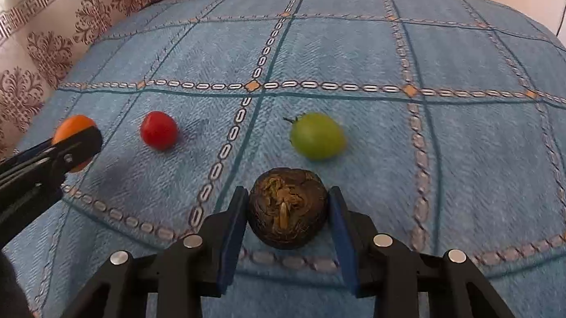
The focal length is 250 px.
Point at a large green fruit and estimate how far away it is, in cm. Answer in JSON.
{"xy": [316, 137], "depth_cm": 13.7}
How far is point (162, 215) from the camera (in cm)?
13.9
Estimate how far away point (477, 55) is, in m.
0.187
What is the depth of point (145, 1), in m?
0.474
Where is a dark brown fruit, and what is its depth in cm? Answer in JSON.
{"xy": [287, 210], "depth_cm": 10.1}
